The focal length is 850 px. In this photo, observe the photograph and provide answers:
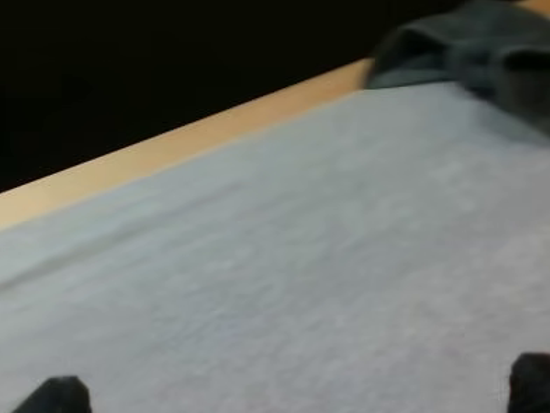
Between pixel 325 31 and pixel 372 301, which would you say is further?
pixel 325 31

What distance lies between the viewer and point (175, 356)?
522 millimetres

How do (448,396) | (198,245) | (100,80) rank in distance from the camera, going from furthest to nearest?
1. (100,80)
2. (198,245)
3. (448,396)

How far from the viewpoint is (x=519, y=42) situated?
0.652 m

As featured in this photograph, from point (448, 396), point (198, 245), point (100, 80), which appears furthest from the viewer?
point (100, 80)

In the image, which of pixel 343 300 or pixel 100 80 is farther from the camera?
pixel 100 80

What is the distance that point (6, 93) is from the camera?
1.085 m

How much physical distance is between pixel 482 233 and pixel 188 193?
0.748ft

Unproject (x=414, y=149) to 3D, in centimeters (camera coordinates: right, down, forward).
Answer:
(10.7, -4.4, 65.6)

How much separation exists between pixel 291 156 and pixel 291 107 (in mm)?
80

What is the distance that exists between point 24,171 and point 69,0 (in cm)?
23.9

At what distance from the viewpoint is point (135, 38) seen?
1.083 meters

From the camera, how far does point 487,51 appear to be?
0.673 m

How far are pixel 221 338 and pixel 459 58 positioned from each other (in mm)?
320

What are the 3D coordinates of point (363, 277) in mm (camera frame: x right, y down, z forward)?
(57, 46, 550)

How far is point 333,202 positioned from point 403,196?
5.0 cm

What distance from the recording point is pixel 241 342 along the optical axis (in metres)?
0.523

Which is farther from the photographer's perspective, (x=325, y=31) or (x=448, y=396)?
(x=325, y=31)

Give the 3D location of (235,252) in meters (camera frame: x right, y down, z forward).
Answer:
(-0.027, 0.032, 0.594)

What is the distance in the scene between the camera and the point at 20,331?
1.862ft

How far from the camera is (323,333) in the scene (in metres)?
0.516

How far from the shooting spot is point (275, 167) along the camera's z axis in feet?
2.201

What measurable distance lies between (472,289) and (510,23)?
0.273 meters
